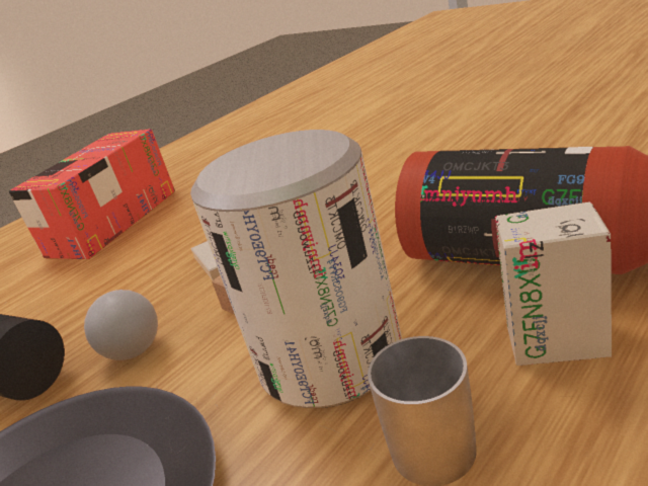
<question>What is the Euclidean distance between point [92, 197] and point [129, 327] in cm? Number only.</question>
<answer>20</answer>
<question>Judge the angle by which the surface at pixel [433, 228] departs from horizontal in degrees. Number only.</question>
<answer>84</answer>
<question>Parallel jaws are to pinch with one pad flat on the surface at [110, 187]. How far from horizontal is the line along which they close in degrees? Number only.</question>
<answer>0</answer>
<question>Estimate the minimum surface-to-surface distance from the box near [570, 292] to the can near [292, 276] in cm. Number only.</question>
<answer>5</answer>
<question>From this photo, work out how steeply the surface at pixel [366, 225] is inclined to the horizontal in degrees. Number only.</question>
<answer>90</answer>
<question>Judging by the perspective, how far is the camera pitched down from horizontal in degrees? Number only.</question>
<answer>28</answer>
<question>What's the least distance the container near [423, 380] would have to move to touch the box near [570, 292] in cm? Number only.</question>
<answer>4</answer>
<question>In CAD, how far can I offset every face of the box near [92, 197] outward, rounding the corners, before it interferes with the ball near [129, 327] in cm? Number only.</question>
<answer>14</answer>
